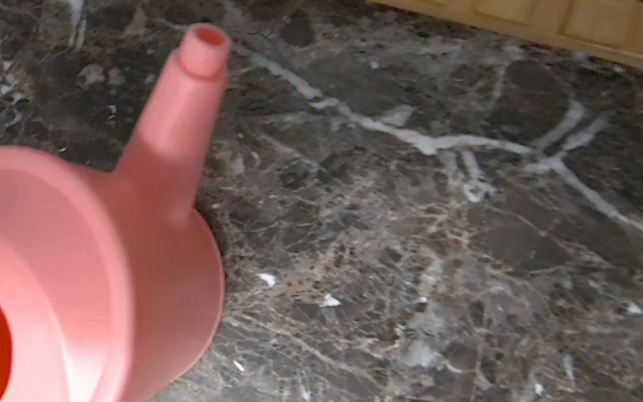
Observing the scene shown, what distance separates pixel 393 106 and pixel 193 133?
11.5cm

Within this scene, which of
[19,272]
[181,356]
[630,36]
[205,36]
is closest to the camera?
[19,272]

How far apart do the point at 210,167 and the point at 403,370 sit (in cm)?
11.9

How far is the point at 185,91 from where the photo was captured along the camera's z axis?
0.557 ft

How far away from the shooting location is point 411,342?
261 mm

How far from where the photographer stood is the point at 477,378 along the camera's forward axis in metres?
0.26

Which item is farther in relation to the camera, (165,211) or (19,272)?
(165,211)

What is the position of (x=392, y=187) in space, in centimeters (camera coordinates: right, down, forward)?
(2.7, -0.6, 26.5)

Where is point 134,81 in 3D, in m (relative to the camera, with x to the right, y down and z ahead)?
(-0.098, -0.059, 0.271)

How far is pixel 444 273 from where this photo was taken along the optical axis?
0.860 ft

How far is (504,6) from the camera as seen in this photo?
248 mm

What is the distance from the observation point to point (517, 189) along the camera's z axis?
0.26 meters

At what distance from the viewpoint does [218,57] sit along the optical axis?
6.71 inches

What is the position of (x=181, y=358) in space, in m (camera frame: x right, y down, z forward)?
(-0.057, 0.059, 0.217)

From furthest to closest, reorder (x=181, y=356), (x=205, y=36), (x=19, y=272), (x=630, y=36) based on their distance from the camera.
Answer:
(x=630, y=36)
(x=181, y=356)
(x=205, y=36)
(x=19, y=272)

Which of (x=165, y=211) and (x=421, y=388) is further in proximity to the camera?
(x=421, y=388)

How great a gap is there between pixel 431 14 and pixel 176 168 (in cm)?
13.7

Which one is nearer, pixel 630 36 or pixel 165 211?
pixel 165 211

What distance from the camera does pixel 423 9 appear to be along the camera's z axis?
254mm

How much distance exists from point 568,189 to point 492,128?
0.04 meters

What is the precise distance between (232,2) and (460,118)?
0.386 ft

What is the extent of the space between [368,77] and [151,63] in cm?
10.8

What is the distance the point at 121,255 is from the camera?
15.0cm
